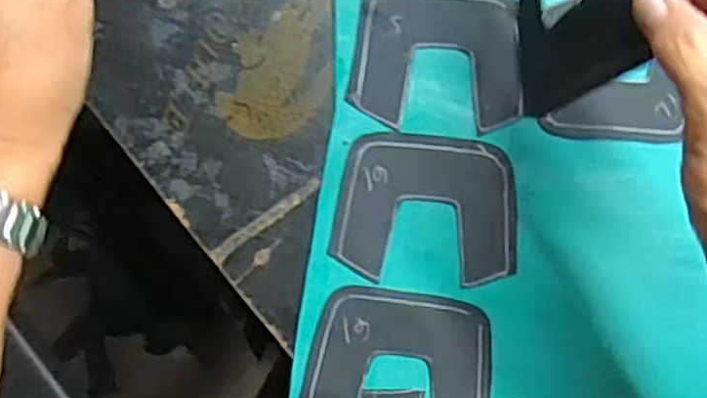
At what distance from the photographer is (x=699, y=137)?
0.249 m

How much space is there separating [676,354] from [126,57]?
0.335 m

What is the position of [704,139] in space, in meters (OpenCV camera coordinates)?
(0.120, -0.020, 0.247)

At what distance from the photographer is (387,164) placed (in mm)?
403

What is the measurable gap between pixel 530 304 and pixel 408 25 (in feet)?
0.543

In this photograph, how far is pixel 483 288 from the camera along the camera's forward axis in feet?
1.324

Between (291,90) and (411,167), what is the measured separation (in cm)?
7.6

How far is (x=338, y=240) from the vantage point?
0.402 meters

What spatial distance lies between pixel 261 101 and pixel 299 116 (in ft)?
0.071

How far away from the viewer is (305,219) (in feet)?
1.320

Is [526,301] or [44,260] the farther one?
[44,260]

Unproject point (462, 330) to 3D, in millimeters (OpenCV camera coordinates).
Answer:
(59, 71, 404)

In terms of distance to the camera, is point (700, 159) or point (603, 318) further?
point (603, 318)

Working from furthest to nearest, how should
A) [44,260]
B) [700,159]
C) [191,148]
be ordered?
[44,260]
[191,148]
[700,159]

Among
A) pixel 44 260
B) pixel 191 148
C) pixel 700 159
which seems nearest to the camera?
pixel 700 159

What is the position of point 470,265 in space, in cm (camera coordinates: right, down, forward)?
(6.3, 3.6, 40.3)

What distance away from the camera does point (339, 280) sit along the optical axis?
1.315 ft

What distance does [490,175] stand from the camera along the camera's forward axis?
40.3 centimetres

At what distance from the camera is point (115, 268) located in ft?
3.767

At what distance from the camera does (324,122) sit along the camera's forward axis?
404mm

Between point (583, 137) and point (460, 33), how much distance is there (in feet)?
0.292

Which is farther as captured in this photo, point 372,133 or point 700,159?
point 372,133

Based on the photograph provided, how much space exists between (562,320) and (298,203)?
158 mm
